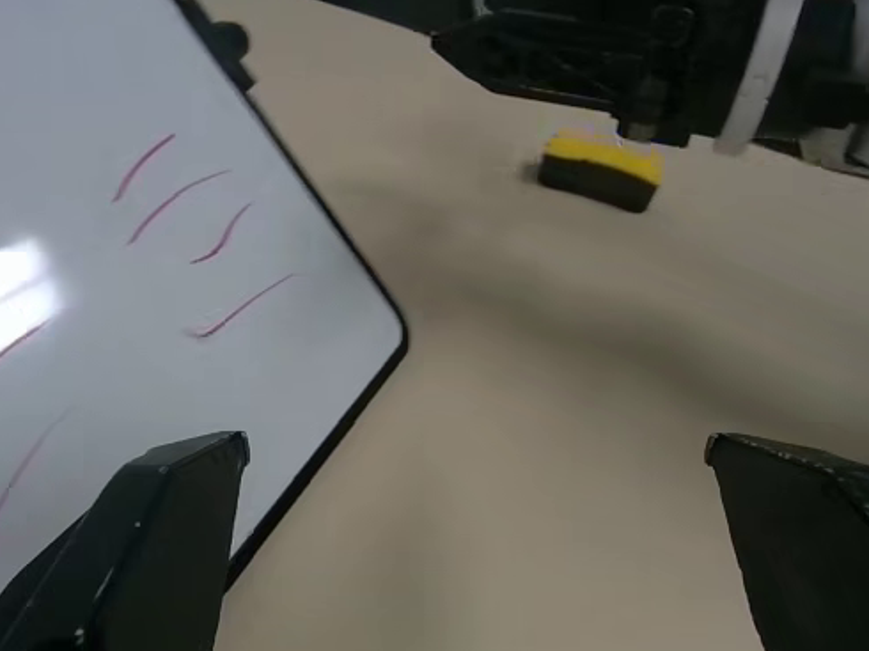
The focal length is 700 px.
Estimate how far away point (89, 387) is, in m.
0.195
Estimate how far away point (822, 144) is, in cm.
24.3
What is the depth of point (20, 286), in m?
0.186
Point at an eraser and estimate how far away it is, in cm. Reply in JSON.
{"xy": [602, 167], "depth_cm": 42.7}
